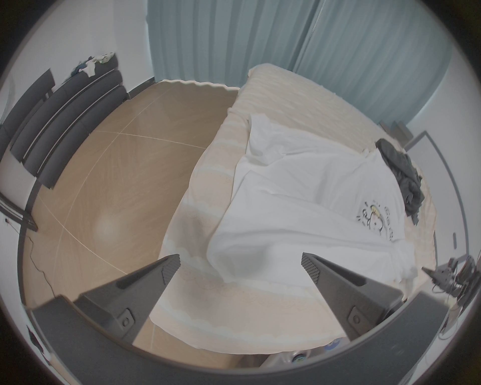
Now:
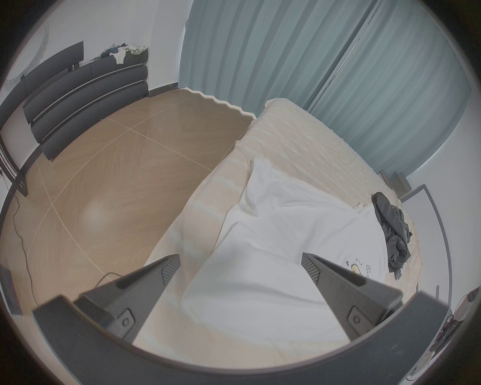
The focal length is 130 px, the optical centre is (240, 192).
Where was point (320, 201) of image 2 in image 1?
[325, 148]
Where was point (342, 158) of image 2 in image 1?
[337, 110]
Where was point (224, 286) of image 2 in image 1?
[249, 237]
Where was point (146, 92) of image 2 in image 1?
[126, 95]
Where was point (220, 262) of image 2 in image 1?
[240, 212]
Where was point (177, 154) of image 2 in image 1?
[173, 143]
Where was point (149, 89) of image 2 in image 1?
[128, 91]
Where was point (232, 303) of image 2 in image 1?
[262, 253]
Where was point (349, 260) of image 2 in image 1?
[367, 201]
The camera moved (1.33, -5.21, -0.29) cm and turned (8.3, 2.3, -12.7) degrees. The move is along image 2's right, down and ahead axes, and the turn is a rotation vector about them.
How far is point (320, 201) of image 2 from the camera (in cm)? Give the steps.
Same point in image 1: (325, 148)
Lens distortion: too large to triangulate
Depth: about 34.8 cm
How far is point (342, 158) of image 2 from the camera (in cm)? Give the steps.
Same point in image 1: (337, 110)
Lens distortion: too large to triangulate
Depth: about 64.1 cm
